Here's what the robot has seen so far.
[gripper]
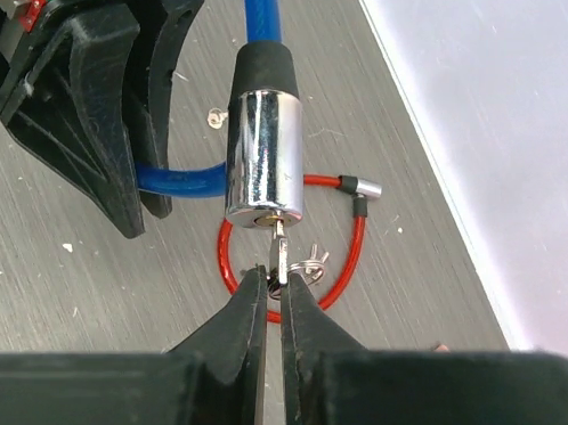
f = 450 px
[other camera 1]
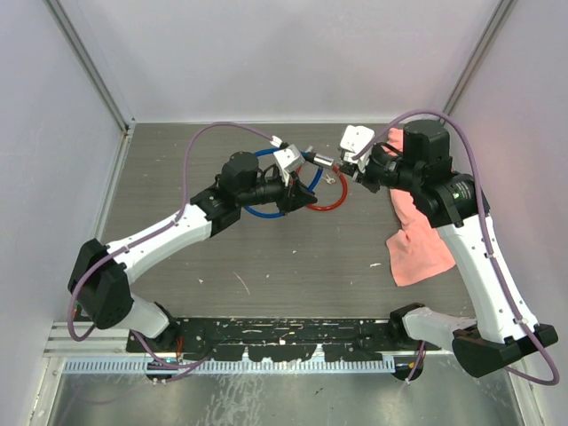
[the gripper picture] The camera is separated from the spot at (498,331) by 26.0 inches.
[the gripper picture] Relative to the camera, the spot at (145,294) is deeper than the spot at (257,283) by 13.3 inches.
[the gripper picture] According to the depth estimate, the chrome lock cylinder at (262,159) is 5.5 inches from the camera.
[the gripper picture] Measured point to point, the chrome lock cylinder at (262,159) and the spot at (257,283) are 1.5 inches apart.
